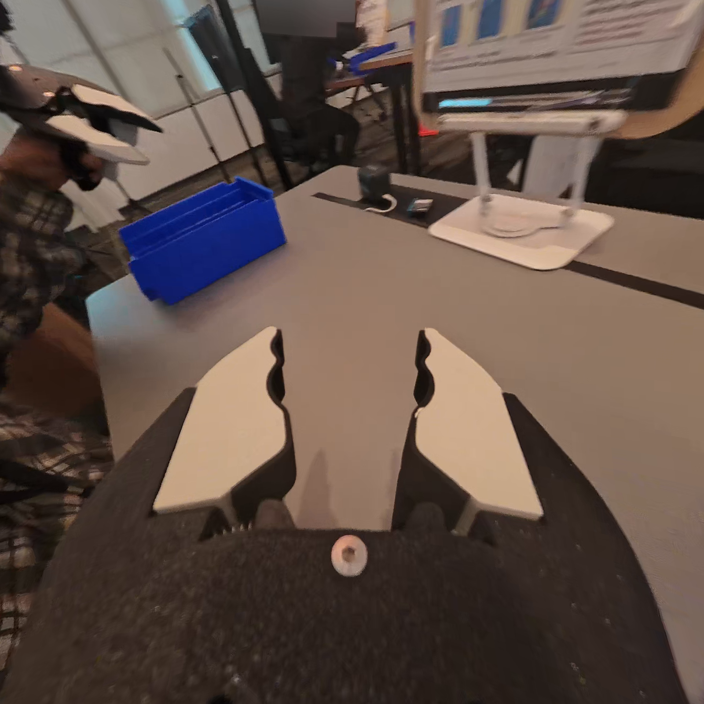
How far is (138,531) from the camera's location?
55 millimetres

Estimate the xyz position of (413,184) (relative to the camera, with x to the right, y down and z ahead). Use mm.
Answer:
(142, -385, 679)

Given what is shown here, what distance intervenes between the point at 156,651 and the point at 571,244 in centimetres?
53.5

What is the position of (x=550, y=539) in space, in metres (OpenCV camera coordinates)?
(0.037, 0.035, 0.056)

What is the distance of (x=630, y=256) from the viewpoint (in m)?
0.38

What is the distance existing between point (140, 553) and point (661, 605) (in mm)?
286

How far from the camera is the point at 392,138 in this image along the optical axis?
3.56 m

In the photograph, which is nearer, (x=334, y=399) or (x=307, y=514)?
(x=307, y=514)

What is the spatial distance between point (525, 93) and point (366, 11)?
3089mm

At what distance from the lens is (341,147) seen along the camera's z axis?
260.6 cm

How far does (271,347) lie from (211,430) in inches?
1.61

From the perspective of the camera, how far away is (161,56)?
12.063 feet

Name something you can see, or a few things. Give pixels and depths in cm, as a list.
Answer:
- wide grey table (381,304): 42.7 cm
- dark strip (628,282): 35.1 cm
- white stand (521,232): 44.9 cm
- blue box (202,244): 52.6 cm
- plaid sleeve (26,244): 39.1 cm
- screen (533,49): 30.9 cm

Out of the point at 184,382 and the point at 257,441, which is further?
the point at 184,382

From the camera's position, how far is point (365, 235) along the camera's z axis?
0.57 meters

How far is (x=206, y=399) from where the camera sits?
85 mm

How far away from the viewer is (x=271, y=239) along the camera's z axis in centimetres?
60.1

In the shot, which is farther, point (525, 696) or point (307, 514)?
point (307, 514)
